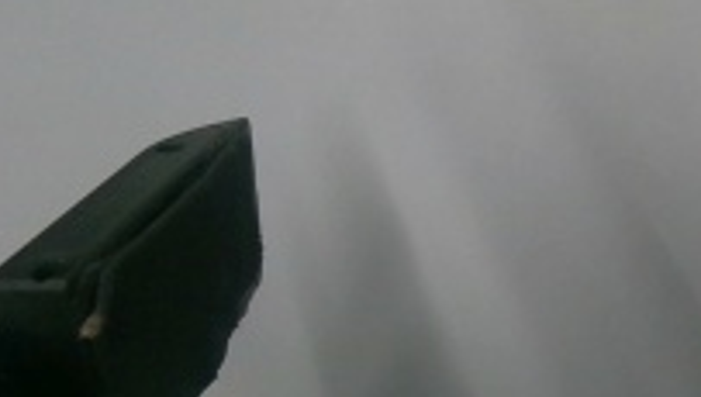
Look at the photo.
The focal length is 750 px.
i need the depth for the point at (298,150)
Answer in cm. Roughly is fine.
15cm
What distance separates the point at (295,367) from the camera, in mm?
137mm
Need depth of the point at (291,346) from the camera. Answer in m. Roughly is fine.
0.14m
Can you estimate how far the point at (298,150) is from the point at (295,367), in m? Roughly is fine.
0.04m
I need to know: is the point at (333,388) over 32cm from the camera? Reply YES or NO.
NO
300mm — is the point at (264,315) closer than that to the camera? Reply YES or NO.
YES
